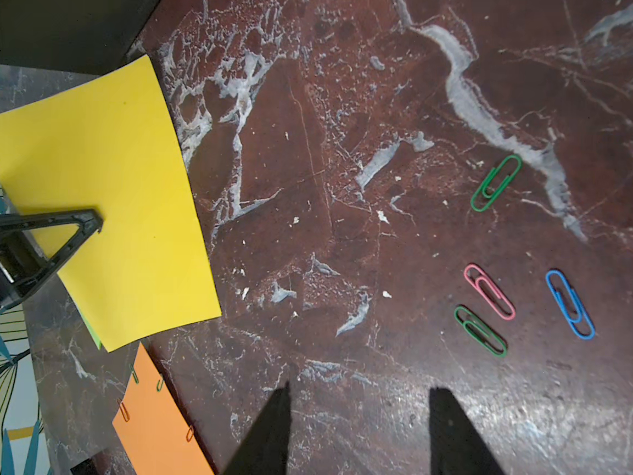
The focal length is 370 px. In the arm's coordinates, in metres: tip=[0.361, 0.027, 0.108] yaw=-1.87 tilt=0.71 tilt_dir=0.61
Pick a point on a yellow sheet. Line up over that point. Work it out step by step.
Yellow sheet: pixel (108, 191)
Spot straight below the gripper: (475, 302)
Error right in the image ≈ -0.319 m
Error up in the image ≈ 0.041 m
Image right, in the arm's axes = (cos(yaw), sin(yaw)) = (cos(-1.87), sin(-1.87)) = (-0.295, -0.956)
Image up, in the arm's axes = (-sin(yaw), cos(yaw)) = (0.956, -0.295)
Move = error right × image right + error up × image up = -0.319 × (-0.295, -0.956) + 0.041 × (0.956, -0.295) = (0.133, 0.293) m
Goal = tip + move = (0.361, 0.027) + (0.133, 0.293) = (0.494, 0.320) m
Distance to move = √(0.133² + 0.293²) = 0.322 m
Lined up before moving (within 0.02 m)? 0.322 ≥ 0.02, so no
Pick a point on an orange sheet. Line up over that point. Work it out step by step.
Orange sheet: pixel (158, 437)
Spot straight below the gripper: (475, 302)
Error right in the image ≈ -0.316 m
Error up in the image ≈ -0.192 m
Image right, in the arm's axes = (cos(yaw), sin(yaw)) = (cos(-1.87), sin(-1.87)) = (-0.295, -0.956)
Image up, in the arm's axes = (-sin(yaw), cos(yaw)) = (0.956, -0.295)
Move = error right × image right + error up × image up = -0.316 × (-0.295, -0.956) + (-0.192) × (0.956, -0.295) = (-0.090, 0.359) m
Goal = tip + move = (0.361, 0.027) + (-0.090, 0.359) = (0.271, 0.386) m
Distance to move = √((-0.090)² + 0.359²) = 0.370 m
Lined up before moving (within 0.02 m)? 0.370 ≥ 0.02, so no
